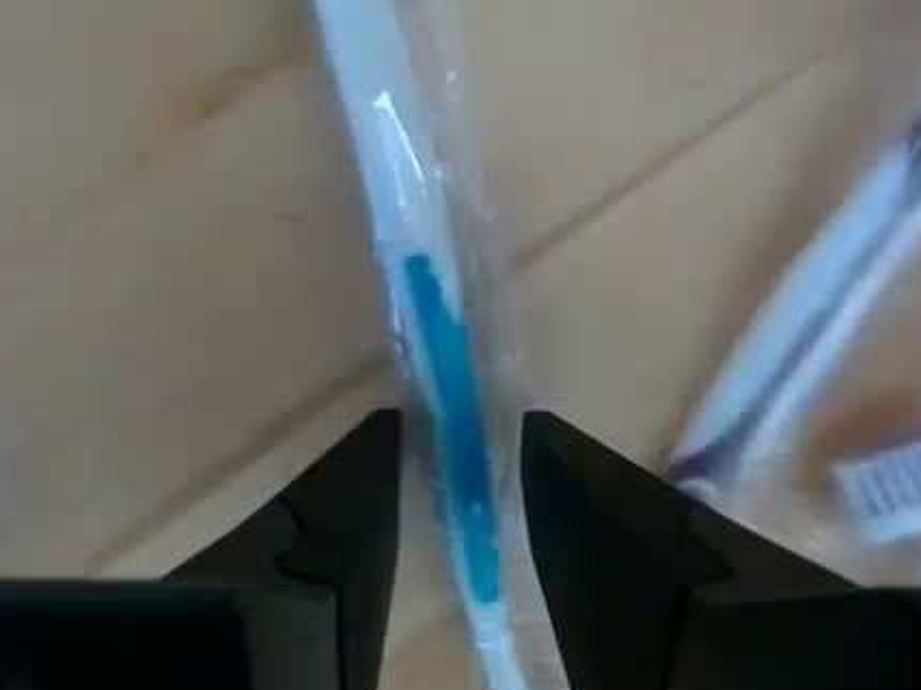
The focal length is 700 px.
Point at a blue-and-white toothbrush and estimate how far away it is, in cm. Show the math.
Pixel: (425, 266)
Edge pixels: (390, 321), (461, 304)
Span in the image = √((461 - 390)² + (321 - 304)²) = 73 px
Real span ≈ 1.1 cm
Depth = focal length × real span / span in the image = 700 × 1.1 / 73 = 10.5 cm
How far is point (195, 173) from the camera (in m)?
0.09
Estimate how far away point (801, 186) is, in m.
0.11
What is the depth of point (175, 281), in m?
0.09
